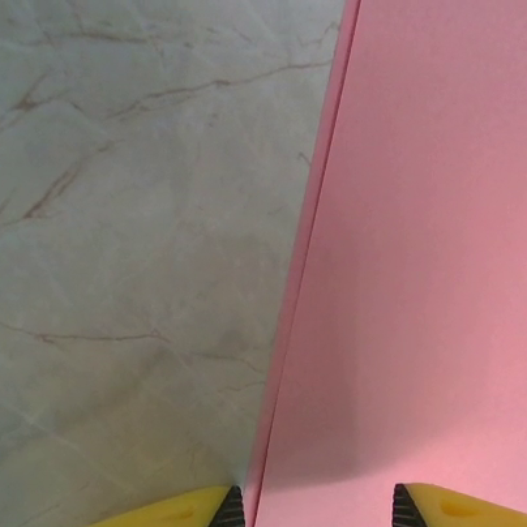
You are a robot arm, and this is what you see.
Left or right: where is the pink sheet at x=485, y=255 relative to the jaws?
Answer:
Right.
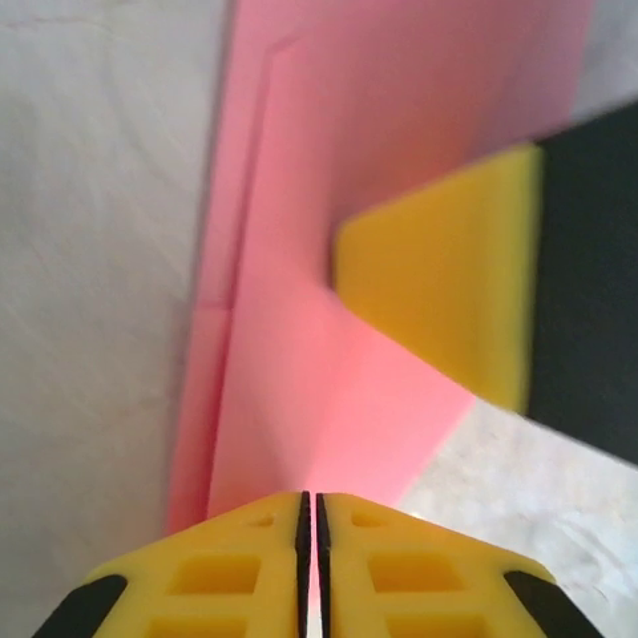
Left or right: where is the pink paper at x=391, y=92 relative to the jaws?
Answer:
Right.
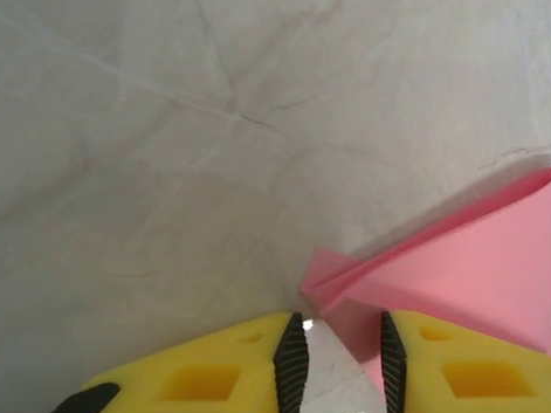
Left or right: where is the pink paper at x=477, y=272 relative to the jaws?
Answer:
Right.
